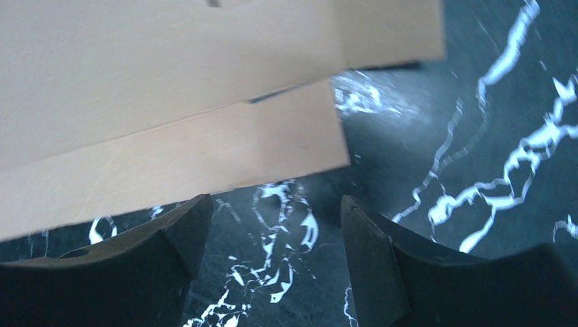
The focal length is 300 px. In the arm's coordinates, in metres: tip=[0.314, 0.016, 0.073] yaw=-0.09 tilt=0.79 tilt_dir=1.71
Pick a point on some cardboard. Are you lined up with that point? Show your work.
Cardboard: at (137, 131)
Going straight down, the gripper lands at: (296, 182)
Offset right in the picture ≈ -0.124 m
Offset up in the picture ≈ 0.036 m
Picture right, in the arm's axes = (cos(yaw), sin(yaw)) = (cos(-0.09), sin(-0.09)) = (0.996, -0.090)
Picture up, in the arm's axes = (-sin(yaw), cos(yaw)) = (0.090, 0.996)
Move = offset right × picture right + offset up × picture up = -0.124 × (0.996, -0.090) + 0.036 × (0.090, 0.996) = (-0.120, 0.047) m
Goal = tip + move = (0.314, 0.016) + (-0.120, 0.047) = (0.194, 0.063) m
Distance to move = √((-0.120)² + 0.047²) = 0.129 m
Lined up (within 0.02 m)? 0.129 ≥ 0.02, so no
